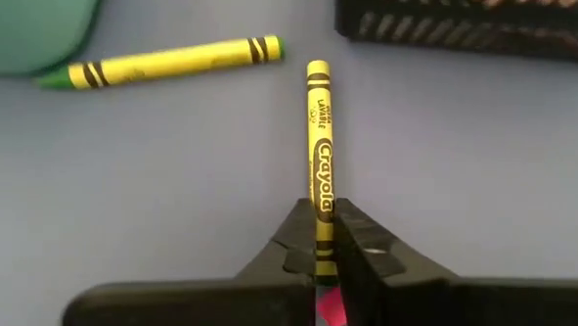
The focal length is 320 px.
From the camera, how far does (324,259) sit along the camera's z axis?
98 mm

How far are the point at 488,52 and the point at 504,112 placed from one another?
0.091ft

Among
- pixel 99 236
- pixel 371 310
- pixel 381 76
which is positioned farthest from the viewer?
pixel 381 76

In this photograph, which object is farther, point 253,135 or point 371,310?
point 253,135

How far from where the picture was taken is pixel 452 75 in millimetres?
133

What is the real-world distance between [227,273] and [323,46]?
9.6cm

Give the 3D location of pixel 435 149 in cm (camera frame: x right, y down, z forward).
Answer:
(5.7, -0.5, 12.3)

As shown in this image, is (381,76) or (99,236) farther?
(381,76)

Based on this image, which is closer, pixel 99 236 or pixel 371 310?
pixel 371 310

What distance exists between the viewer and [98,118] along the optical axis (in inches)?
4.70

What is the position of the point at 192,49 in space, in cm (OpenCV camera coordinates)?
(-3.6, -4.3, 12.1)

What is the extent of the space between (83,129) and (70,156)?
1.1 centimetres

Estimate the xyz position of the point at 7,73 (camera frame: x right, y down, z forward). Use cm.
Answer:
(-10.6, -3.3, 12.0)

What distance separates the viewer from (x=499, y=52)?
137 mm

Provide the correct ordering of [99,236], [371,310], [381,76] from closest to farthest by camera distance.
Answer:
[371,310] → [99,236] → [381,76]

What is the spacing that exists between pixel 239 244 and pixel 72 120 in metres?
0.077

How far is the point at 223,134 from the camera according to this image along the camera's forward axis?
120mm

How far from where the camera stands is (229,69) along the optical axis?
0.128 m

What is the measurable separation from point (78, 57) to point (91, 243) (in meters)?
0.073

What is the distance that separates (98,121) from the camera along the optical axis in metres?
0.119

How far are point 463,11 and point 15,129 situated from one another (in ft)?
0.531

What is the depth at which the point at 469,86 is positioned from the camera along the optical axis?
132mm

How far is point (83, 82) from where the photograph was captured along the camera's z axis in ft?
0.385
